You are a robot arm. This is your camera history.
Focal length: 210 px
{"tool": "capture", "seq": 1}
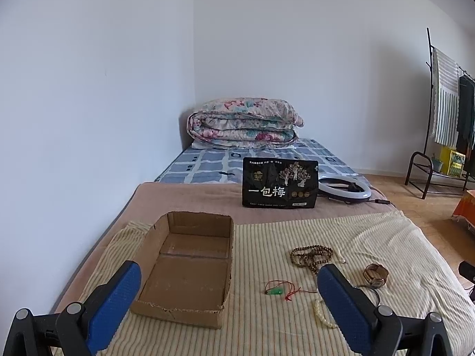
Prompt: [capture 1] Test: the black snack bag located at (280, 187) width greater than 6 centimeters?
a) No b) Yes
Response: b

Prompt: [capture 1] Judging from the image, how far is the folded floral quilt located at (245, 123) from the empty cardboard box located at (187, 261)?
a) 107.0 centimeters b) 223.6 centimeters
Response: a

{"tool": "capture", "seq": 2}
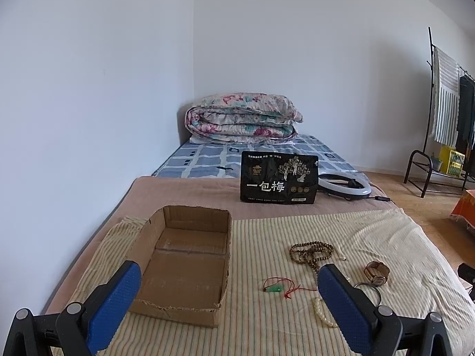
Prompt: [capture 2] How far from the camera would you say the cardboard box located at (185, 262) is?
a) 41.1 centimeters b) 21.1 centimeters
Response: a

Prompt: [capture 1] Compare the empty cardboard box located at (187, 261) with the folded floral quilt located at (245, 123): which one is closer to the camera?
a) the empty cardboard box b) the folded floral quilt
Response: a

